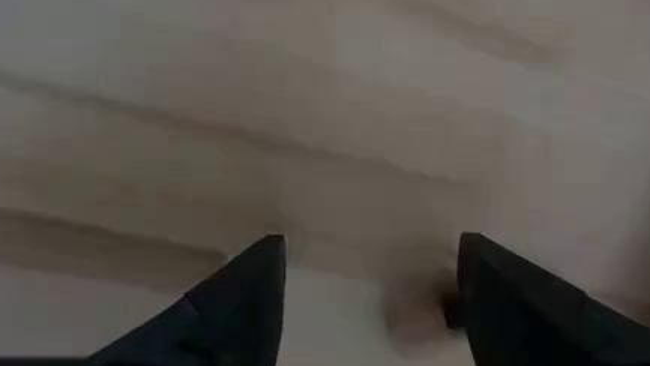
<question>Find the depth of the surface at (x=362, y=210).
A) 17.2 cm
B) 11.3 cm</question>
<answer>B) 11.3 cm</answer>
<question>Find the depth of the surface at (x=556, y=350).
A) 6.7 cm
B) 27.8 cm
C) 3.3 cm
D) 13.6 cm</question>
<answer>A) 6.7 cm</answer>
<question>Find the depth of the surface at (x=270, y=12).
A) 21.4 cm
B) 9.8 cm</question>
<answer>B) 9.8 cm</answer>
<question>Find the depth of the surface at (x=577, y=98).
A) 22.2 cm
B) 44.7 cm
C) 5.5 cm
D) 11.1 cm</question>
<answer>D) 11.1 cm</answer>
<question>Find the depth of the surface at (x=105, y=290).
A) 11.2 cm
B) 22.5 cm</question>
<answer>A) 11.2 cm</answer>
